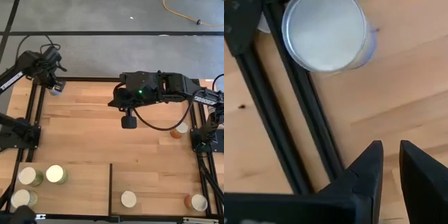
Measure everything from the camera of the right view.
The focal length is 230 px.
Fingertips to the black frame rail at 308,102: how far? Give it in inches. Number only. 7.4
